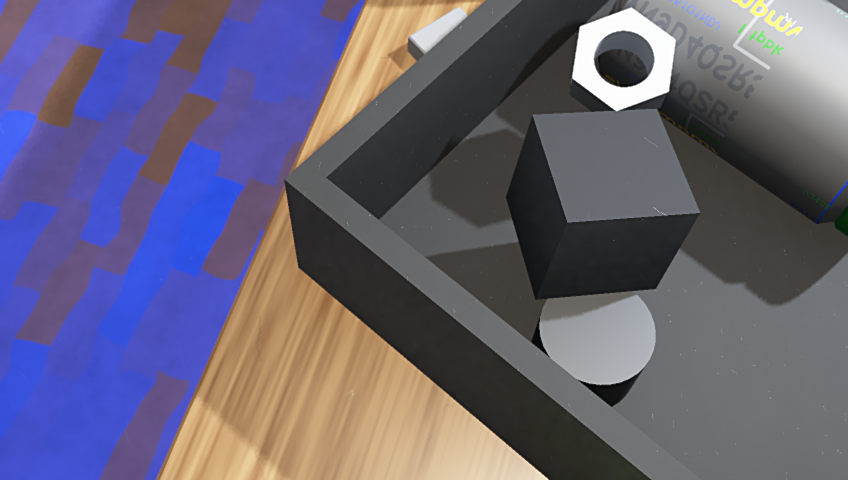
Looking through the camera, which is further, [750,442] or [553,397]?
[750,442]

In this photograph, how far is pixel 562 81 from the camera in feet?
1.640

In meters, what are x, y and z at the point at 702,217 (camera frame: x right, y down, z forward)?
(0.127, -0.010, 0.467)

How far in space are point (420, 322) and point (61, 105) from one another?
947 millimetres

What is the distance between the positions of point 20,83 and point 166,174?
0.733ft

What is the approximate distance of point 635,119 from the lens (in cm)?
39.5

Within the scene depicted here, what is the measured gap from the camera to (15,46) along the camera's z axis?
4.102 feet

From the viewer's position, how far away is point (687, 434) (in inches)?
16.51

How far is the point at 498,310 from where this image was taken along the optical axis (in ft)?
1.450

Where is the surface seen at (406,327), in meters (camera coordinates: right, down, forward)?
(-0.007, 0.034, 0.405)

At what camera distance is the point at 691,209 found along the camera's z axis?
0.373 m

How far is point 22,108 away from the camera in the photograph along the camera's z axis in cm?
120.9

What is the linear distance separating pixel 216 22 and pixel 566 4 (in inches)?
34.64

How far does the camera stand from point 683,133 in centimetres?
48.8

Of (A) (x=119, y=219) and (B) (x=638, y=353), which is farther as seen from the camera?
(A) (x=119, y=219)

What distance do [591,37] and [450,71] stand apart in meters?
0.059

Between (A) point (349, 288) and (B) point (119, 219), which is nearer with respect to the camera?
(A) point (349, 288)

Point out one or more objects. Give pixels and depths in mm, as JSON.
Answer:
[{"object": "nut", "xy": [632, 40], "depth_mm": 428}]
